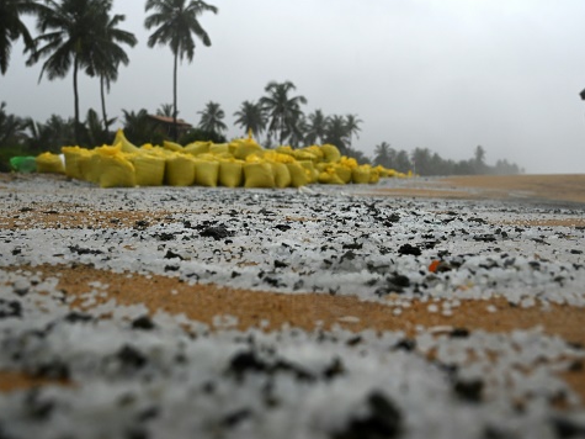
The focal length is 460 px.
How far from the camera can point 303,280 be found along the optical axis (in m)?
1.75

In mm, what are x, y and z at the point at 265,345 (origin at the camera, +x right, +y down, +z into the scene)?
(-61, 291, 1085)

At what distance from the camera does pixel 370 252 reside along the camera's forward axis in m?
2.17

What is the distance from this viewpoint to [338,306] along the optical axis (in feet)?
4.86

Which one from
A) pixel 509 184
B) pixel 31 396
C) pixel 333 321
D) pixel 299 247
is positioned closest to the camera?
pixel 31 396

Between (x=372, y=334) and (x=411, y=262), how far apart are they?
82 cm

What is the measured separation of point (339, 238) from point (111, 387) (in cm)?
183

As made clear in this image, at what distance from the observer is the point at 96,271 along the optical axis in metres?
1.86

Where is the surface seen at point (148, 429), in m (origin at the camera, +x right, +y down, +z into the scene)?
(-0.22, 0.32, 0.73)

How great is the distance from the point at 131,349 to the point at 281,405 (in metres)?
0.37

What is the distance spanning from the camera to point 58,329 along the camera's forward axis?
1.10 metres

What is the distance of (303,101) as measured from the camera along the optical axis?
35515mm

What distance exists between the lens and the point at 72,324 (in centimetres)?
116

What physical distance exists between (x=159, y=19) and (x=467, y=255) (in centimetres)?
2565

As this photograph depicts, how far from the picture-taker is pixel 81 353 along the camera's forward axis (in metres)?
0.98

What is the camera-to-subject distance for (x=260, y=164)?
26.3 feet

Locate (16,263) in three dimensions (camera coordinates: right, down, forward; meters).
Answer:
(-1.12, 0.17, 1.93)

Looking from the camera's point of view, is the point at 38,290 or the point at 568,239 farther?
the point at 568,239

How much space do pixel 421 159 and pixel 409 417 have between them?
62196 millimetres

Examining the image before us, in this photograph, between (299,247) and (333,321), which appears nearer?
(333,321)

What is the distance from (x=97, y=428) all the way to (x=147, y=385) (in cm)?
13

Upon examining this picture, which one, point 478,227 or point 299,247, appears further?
point 478,227

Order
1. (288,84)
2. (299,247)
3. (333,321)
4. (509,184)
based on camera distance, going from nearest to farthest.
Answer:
1. (333,321)
2. (299,247)
3. (509,184)
4. (288,84)
